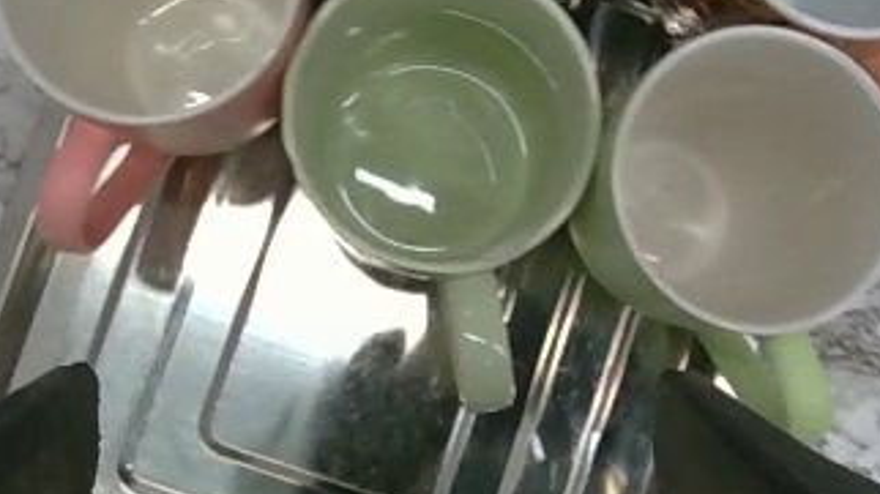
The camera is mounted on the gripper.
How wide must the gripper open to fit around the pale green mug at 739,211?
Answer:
8.1 cm
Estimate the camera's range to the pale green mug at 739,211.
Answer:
37.0 cm
